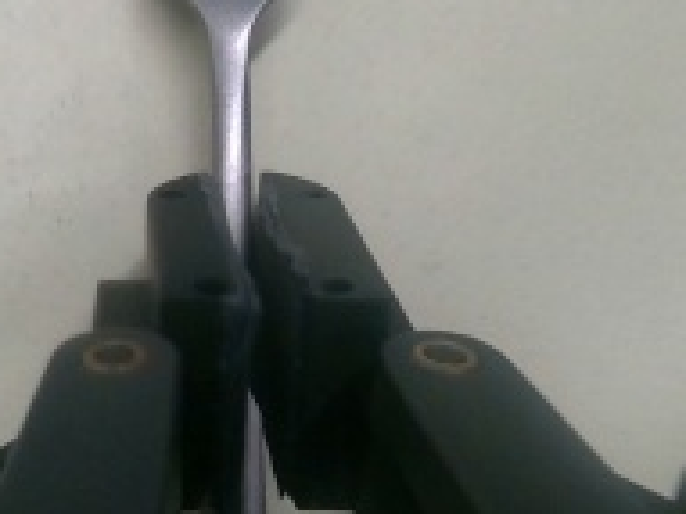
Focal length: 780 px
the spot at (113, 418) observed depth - 6.6cm
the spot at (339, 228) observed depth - 9.7cm
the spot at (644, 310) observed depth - 14.9cm
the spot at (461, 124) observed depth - 13.8cm
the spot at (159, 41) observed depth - 11.9cm
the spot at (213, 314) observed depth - 8.1cm
